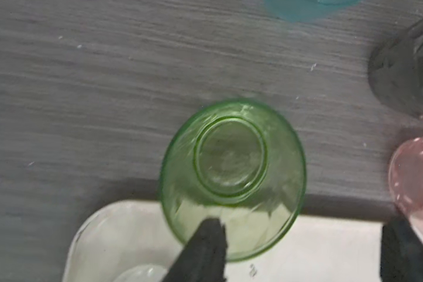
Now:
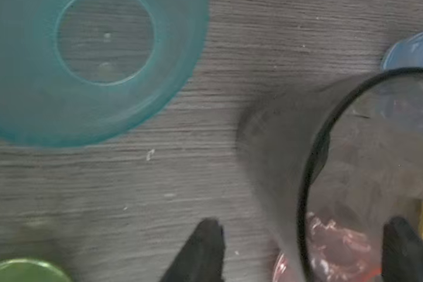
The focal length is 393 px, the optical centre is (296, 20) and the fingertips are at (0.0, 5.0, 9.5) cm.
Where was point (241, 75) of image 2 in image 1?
[373, 25]
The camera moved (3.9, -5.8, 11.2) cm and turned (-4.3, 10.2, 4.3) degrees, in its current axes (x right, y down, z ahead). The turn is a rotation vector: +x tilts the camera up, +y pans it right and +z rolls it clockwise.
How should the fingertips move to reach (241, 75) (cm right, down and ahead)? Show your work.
Same point in image 1: (373, 25)
Lens distortion: small
Without the rotation = (373, 25) rotated by (4.3, -10.2, -4.3) degrees = (301, -7)
Shift in y = -7 - 75 = -82 px
Pixels from centre = -7 - 20 = -27 px
Depth = (focal length × move down - pixels from centre × move ahead) / shift = (393 × (-5.8) - (-27) × 11.2) / (-82) = (-2279.4 - (-302.4)) / (-82) = -1977 / (-82) = 24.1 cm
Right of the camera ≈ -3.3 cm
Down from the camera ≈ 3.2 cm
Offset = (right, down, depth) - fingertips = (-3.3, 3.2, 24.1) - (0.0, 5.0, 9.5) = (-3.3, -1.8, 14.6) cm
Between the fingers? no
